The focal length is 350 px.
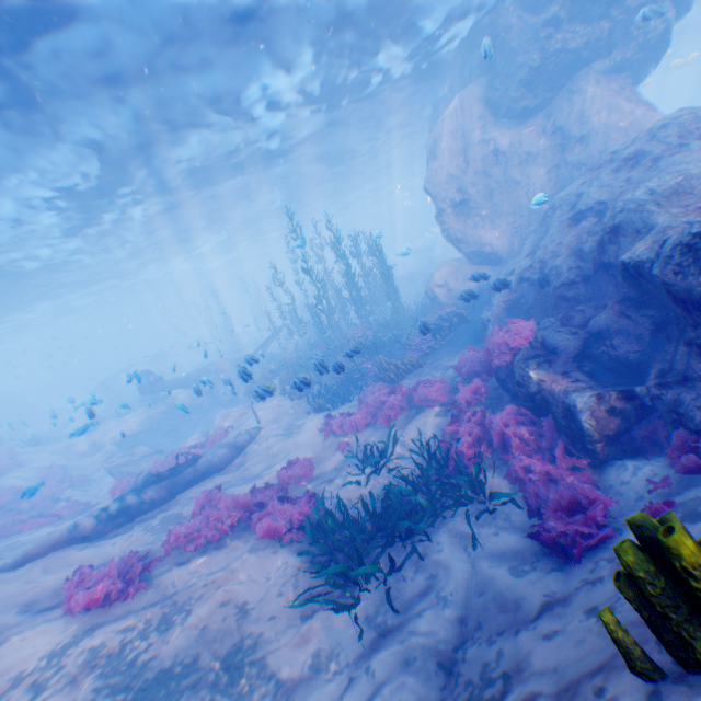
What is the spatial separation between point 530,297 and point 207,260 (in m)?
46.0

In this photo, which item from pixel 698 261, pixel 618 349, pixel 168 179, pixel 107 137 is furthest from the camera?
pixel 168 179

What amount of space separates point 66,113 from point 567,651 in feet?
57.0

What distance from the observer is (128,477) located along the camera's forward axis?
13.0 meters

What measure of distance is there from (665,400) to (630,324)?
202 cm

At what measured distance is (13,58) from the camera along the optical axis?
893 cm

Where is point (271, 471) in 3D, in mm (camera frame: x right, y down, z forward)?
(-2492, 3798, 11000)

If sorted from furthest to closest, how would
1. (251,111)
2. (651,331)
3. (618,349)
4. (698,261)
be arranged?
(251,111) → (618,349) → (651,331) → (698,261)

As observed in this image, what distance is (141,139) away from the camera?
14516 millimetres

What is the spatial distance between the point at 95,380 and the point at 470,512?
6571cm

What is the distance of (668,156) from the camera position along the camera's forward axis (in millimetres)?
9008

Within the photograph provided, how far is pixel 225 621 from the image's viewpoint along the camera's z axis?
5820 mm

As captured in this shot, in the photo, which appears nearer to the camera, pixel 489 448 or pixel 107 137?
pixel 489 448

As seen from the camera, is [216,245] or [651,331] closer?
[651,331]

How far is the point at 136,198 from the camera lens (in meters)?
19.9

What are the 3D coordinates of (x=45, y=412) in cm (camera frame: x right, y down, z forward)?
(-3479, 706, 3997)

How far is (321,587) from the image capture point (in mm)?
6020

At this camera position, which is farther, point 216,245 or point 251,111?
point 216,245

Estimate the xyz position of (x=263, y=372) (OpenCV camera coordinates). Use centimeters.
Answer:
(-488, 126, 1962)

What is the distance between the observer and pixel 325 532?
7.19 m

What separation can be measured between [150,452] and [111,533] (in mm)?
7067

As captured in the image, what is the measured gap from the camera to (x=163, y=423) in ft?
82.0

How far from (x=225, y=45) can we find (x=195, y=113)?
371cm
